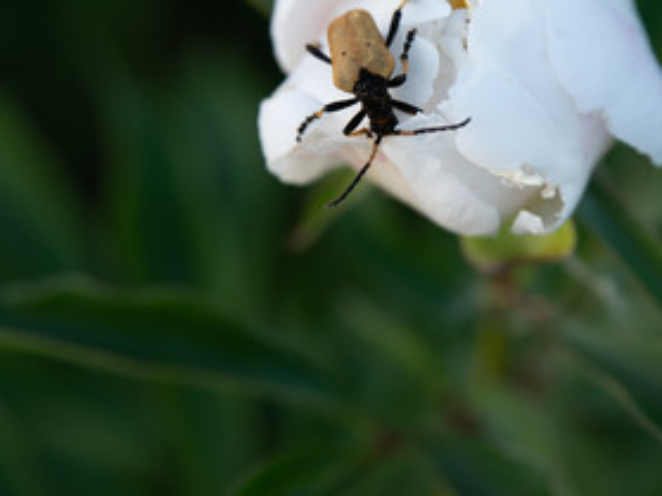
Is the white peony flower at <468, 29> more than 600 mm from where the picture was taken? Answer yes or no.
No.

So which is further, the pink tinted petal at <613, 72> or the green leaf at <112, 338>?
The more distant is the green leaf.

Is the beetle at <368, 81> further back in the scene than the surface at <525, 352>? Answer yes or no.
No.

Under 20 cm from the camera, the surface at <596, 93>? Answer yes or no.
No.

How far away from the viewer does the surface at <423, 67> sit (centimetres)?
Somewhere near 29.2 cm.

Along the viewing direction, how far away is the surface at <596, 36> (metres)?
The surface at <596, 36> sits about 0.279 m away.

